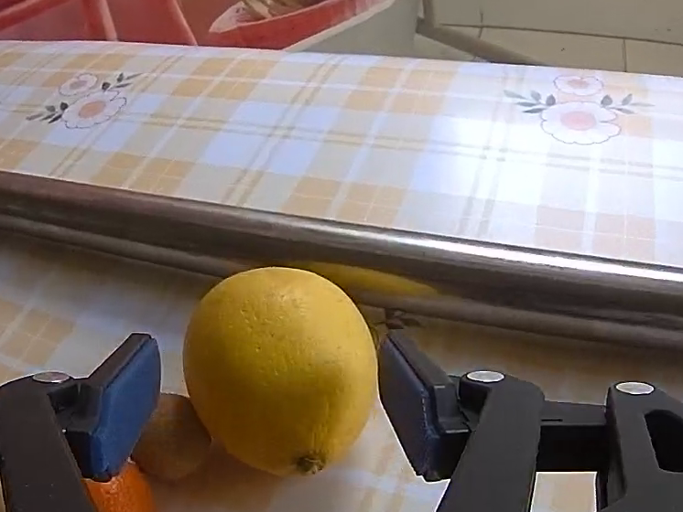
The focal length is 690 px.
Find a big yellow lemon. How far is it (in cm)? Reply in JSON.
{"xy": [280, 368], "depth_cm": 17.6}
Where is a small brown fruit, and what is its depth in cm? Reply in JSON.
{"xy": [168, 434], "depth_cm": 19.0}
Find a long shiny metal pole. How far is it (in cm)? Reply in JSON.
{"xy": [576, 270], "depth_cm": 19.9}
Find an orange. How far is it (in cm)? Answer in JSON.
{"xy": [123, 503], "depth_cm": 17.2}
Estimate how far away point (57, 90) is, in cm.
42.7
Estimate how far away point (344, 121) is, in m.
0.338
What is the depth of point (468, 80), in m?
0.349
